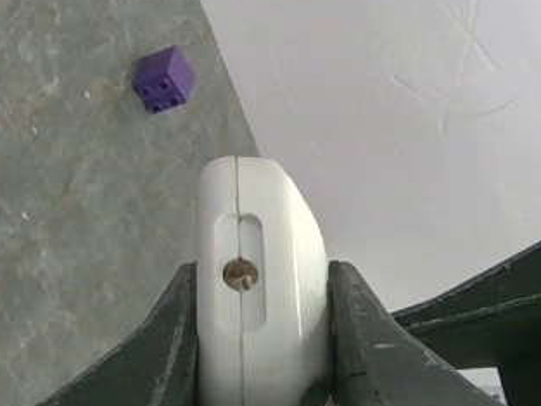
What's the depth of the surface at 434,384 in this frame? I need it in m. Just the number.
0.087
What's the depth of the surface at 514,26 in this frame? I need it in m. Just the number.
0.723
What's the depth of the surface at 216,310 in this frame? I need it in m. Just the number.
0.108
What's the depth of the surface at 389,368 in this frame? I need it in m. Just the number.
0.092
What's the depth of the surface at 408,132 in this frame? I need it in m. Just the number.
0.784
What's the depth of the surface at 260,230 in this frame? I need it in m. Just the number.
0.113
